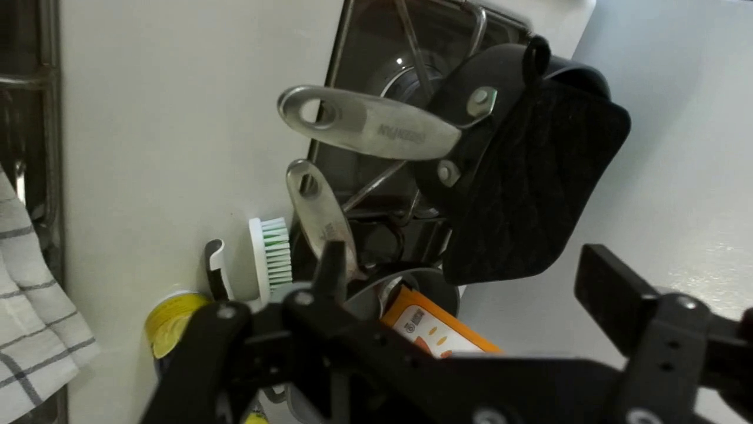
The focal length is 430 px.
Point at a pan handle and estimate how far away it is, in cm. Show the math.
Position in the image: (320, 206)
Opposite edges: (302, 229), (342, 211)
Apparent span = √((342 - 302)² + (229 - 211)²) = 44 px
True span ≈ 2.7 cm
Depth = focal length · true span / apparent span = 430 · 2.7 / 44 = 26.4 cm
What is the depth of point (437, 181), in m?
0.34
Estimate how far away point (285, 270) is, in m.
0.36
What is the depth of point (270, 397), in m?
0.48
